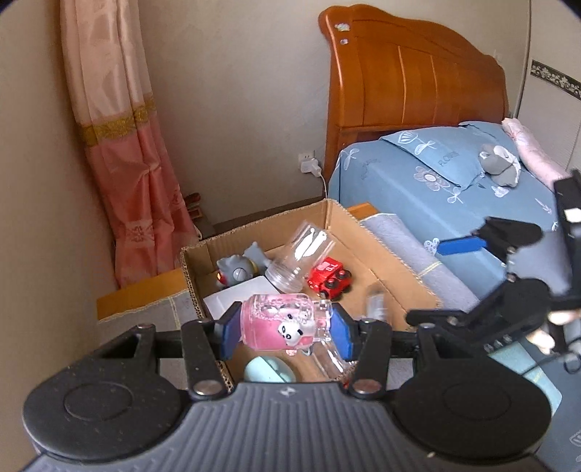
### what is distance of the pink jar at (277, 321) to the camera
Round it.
13 centimetres

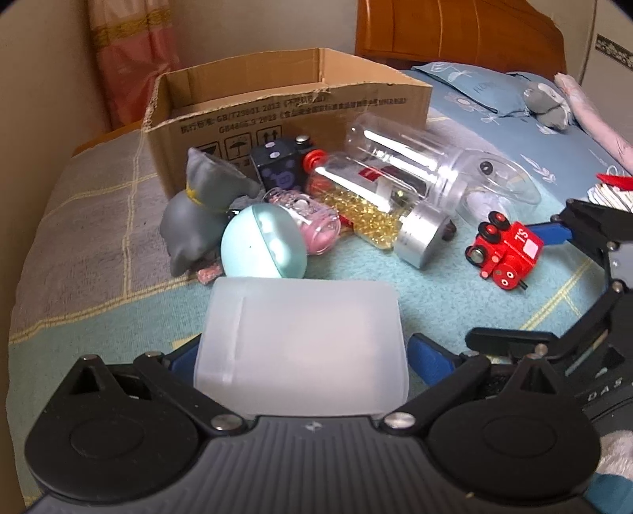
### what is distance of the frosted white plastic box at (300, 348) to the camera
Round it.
11 centimetres

